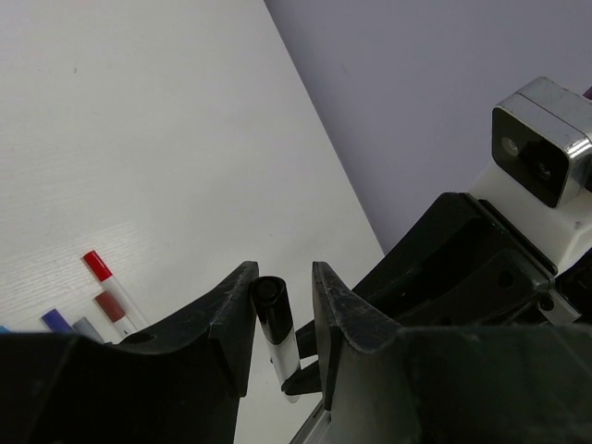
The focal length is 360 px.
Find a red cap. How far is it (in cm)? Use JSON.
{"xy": [91, 258], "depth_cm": 34.2}
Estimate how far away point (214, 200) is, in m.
0.477
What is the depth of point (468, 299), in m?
0.160
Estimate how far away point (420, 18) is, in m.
0.633
